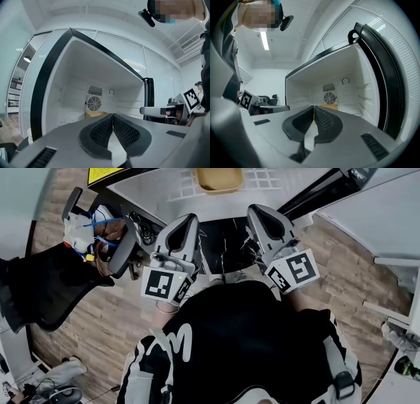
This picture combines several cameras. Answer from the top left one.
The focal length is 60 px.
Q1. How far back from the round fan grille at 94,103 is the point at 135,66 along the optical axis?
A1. Something like 61.9 centimeters.

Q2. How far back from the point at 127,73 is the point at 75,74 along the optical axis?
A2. Something like 6.1 centimeters.

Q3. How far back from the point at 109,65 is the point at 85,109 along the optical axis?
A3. Something like 10.2 centimeters.

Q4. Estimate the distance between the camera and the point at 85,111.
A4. Estimated at 30.6 centimeters.

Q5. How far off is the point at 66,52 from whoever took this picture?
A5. Approximately 11.3 centimeters.

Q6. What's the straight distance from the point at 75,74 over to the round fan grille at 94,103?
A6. They're about 18.9 centimeters apart.

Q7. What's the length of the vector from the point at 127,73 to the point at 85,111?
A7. About 28.7 centimeters apart.

